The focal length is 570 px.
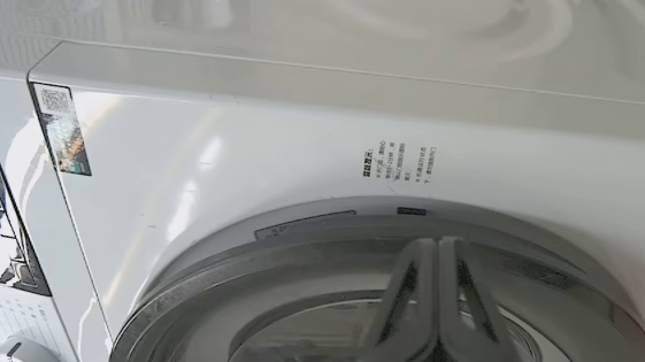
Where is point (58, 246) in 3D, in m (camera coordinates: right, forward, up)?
(-0.216, 0.504, -0.056)

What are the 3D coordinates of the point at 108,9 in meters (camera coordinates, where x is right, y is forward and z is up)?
(-0.171, 0.500, 0.138)

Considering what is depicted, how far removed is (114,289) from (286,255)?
0.597ft

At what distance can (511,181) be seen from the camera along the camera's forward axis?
38.4 cm

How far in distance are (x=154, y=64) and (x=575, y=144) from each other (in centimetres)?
29.8

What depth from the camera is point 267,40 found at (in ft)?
1.525

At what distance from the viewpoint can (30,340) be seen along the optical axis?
0.609 m

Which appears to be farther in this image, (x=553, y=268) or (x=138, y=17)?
(x=138, y=17)

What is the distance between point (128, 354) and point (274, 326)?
0.393 feet

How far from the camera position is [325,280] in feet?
1.450

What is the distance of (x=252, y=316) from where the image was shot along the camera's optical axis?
0.494 m

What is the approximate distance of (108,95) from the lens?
40.3cm

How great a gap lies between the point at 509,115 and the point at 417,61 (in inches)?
3.91

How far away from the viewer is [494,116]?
384 millimetres

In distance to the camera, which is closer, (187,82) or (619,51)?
(187,82)

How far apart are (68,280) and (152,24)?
0.763 feet

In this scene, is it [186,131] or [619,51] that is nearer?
[186,131]

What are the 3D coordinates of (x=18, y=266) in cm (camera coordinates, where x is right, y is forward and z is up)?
(-26.3, 53.8, -7.6)

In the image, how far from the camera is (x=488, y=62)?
0.458m

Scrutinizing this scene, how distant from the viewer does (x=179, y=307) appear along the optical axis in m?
0.468

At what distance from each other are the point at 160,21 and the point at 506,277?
0.339 meters
